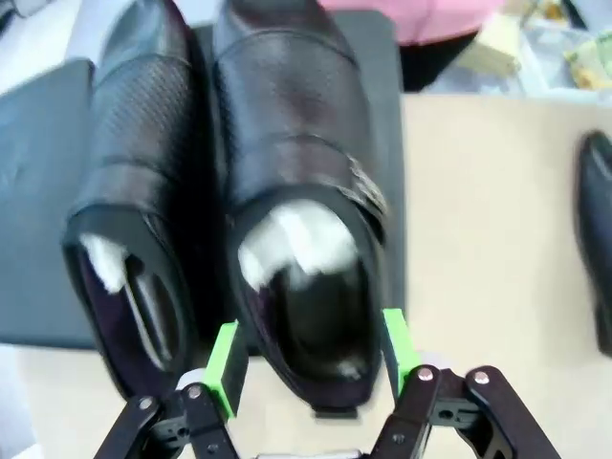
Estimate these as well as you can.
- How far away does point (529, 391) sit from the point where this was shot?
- 29.6 cm
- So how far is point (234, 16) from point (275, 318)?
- 17.0 cm
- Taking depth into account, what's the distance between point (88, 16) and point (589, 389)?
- 235.1 cm
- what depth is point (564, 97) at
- 114.0 cm
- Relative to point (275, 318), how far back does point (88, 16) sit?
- 119.0 cm
